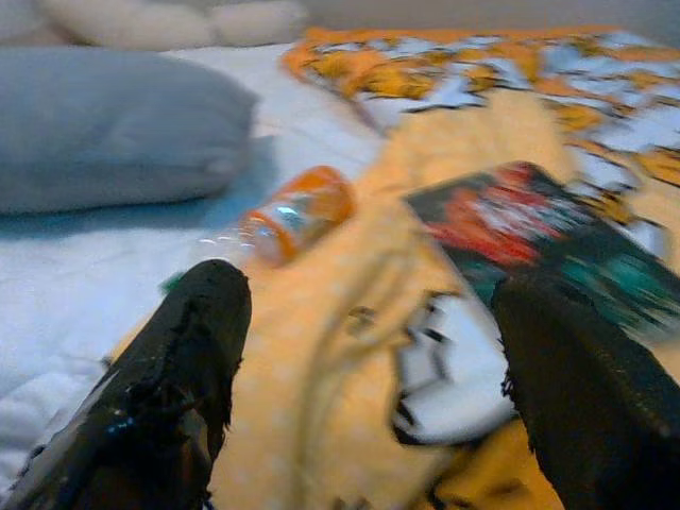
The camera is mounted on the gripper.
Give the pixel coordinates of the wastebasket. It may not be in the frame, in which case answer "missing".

missing

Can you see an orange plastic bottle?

yes

